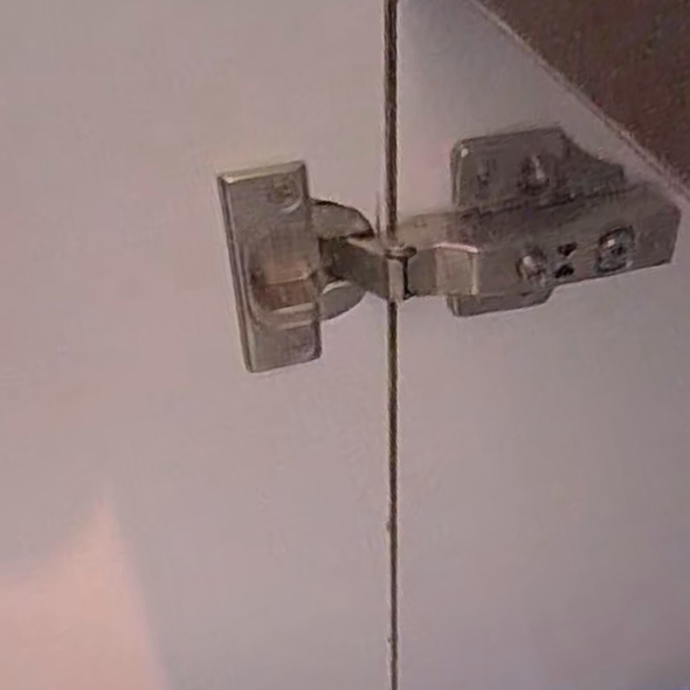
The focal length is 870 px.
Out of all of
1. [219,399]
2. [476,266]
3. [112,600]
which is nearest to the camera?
[476,266]

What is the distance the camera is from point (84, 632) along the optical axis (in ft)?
1.047

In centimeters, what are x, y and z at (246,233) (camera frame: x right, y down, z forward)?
(-2.5, -2.8, 22.6)

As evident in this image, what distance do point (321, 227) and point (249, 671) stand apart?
0.717 ft

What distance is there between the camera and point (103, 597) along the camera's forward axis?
314 millimetres

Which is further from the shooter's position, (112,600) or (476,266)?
(112,600)

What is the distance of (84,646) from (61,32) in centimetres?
22.7

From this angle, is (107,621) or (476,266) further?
(107,621)

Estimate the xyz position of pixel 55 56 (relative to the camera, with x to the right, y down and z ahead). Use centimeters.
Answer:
(-6.3, -6.3, 19.4)

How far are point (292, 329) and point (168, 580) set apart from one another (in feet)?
0.439

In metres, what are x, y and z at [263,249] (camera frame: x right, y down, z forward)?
(-0.021, -0.025, 0.230)

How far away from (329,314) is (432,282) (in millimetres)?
33

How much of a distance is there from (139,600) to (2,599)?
0.049m

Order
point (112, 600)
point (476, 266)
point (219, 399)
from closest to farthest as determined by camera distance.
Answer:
point (476, 266) < point (219, 399) < point (112, 600)

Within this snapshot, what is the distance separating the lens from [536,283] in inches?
9.28

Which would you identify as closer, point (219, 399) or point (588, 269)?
point (588, 269)

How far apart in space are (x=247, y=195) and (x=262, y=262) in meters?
0.020

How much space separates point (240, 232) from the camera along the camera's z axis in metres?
0.226

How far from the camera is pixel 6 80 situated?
195 millimetres

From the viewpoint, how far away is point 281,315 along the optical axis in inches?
9.59

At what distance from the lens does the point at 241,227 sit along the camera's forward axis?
225 mm

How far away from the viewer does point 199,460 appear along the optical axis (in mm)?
301

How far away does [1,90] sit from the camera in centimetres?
19.6
